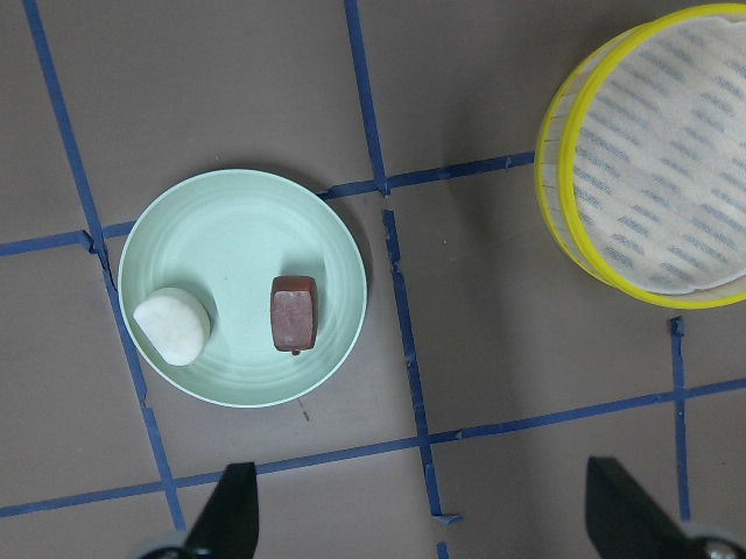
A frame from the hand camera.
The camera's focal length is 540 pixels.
Operator: What lateral offset separates the steamer tray seen at (653, 175) from the gripper's fingertips?
Options: right by 20.0 cm | left by 20.0 cm
Robot: right by 20.0 cm
Operator: From the wrist camera's point of view, how high or low is the steamer tray seen at (653, 175) relative to the gripper's aim?
Options: up by 11.0 cm | down by 11.0 cm
Robot: up by 11.0 cm
Operator: Does the TCP fall short of the steamer tray seen at (653, 175) after 60 cm along its heading?
Options: No | Yes
Robot: No
